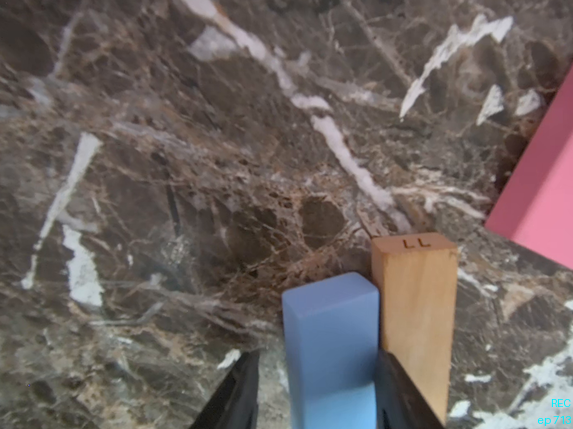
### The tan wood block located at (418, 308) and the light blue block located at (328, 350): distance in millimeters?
roughly 32mm

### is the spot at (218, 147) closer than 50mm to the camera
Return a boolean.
false

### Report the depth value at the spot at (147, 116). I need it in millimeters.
roughly 88mm

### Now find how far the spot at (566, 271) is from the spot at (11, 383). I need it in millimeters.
roughly 215mm

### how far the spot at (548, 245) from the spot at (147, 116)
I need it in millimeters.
roughly 131mm

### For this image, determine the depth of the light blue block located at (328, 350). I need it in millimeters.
roughly 85mm

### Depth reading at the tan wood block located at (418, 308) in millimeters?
roughly 86mm

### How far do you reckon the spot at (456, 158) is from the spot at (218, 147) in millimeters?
roughly 79mm

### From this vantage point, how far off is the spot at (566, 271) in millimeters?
roughly 97mm

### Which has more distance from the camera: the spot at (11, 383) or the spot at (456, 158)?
the spot at (11, 383)

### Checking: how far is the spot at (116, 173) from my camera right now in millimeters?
roughly 93mm

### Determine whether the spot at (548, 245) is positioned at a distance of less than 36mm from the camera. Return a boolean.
false

